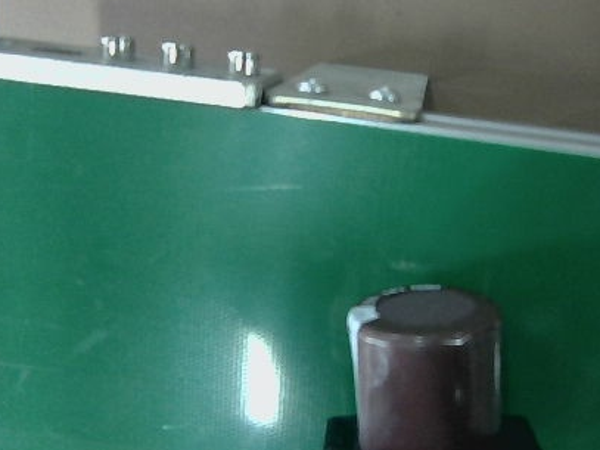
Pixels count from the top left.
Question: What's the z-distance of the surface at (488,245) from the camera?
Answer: 14.5 centimeters

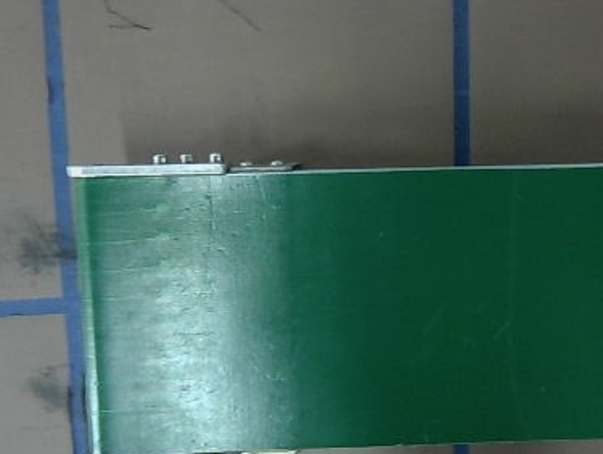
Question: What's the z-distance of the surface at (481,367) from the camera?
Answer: 39.1 centimeters

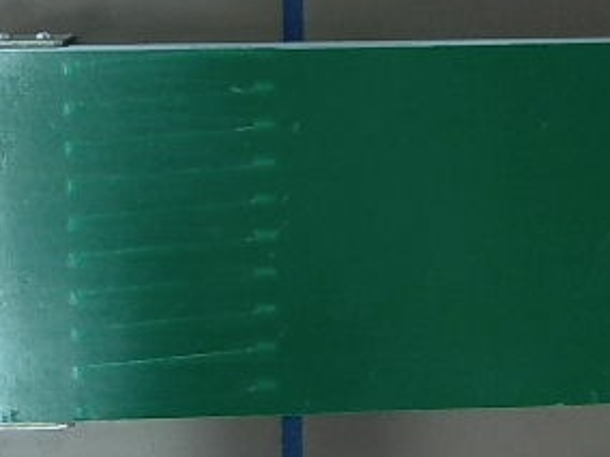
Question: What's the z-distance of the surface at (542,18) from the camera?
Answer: 46.9 centimeters

